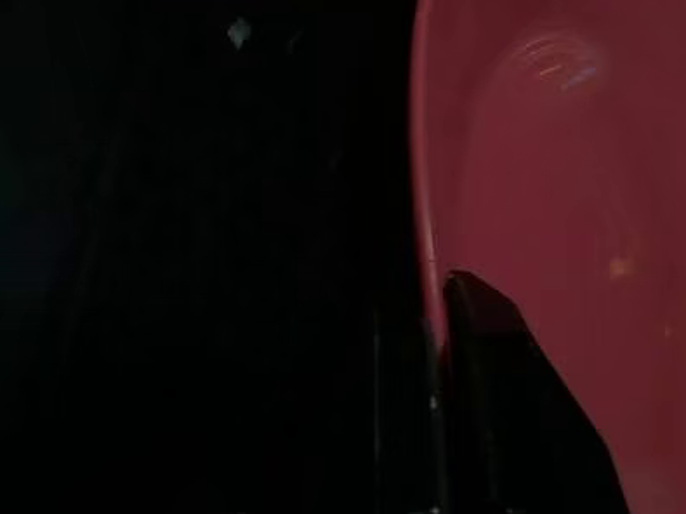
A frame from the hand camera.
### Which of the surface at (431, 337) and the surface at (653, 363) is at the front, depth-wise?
surface at (431, 337)

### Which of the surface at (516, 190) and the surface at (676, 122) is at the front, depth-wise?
surface at (516, 190)

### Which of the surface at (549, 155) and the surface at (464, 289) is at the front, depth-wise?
surface at (464, 289)

